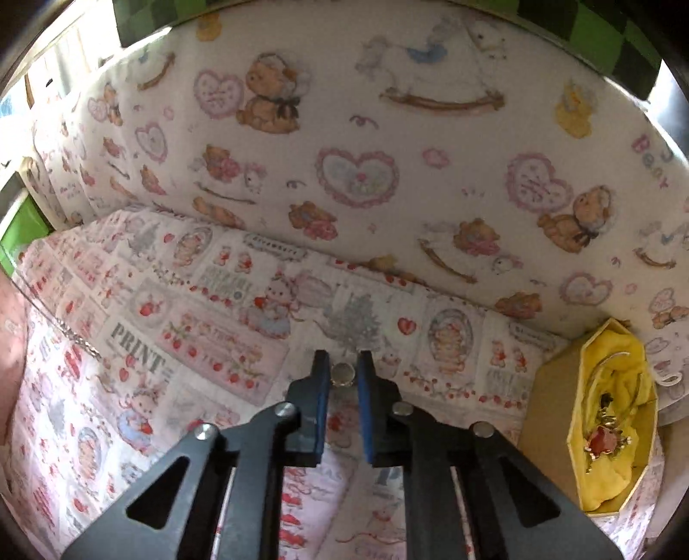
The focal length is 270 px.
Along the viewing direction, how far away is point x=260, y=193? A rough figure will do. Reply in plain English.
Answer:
The z-distance from the camera to point x=260, y=193 is 13 cm.
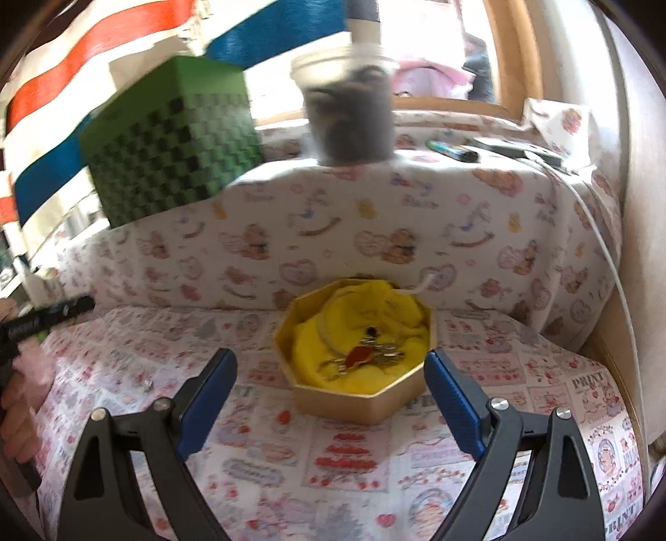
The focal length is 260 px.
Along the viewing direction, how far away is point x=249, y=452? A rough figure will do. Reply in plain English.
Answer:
The z-distance from the camera to point x=249, y=452 is 14 cm.
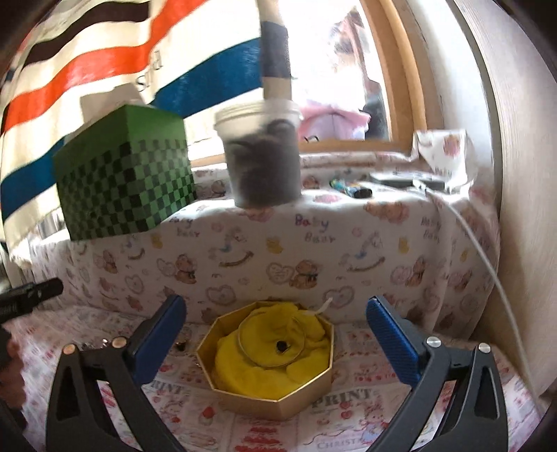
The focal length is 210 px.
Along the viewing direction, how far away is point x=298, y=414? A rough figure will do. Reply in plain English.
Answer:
The z-distance from the camera to point x=298, y=414 is 13 cm.
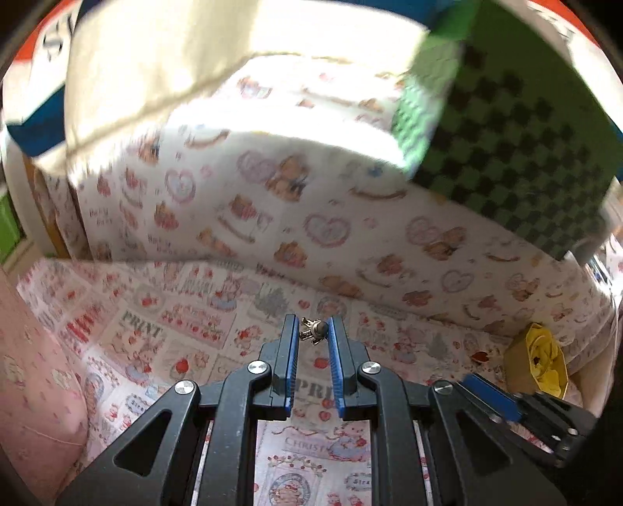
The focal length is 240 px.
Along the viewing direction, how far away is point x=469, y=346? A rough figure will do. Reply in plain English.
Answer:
The z-distance from the camera to point x=469, y=346 is 22 cm.
